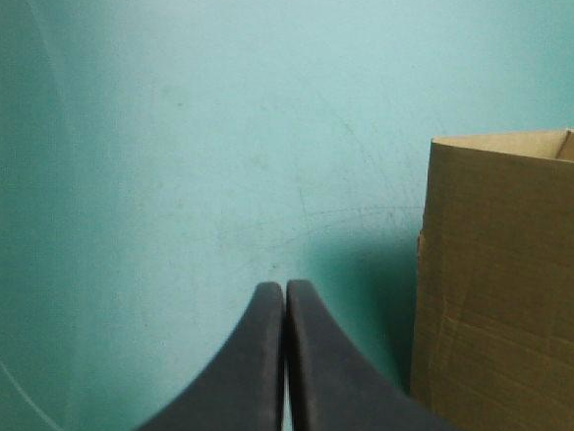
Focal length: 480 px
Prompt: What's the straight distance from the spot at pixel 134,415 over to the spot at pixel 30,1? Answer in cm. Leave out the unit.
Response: 30.5

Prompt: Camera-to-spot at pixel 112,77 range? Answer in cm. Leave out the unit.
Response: 36.1

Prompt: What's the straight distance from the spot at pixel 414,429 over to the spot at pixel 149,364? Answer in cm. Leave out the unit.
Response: 26.6

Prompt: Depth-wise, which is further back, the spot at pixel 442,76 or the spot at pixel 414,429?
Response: spot at pixel 442,76

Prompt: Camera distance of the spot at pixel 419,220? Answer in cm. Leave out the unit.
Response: 40.6

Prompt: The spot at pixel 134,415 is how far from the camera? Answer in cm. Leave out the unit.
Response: 28.9

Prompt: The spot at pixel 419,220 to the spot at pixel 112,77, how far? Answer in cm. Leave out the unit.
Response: 26.8

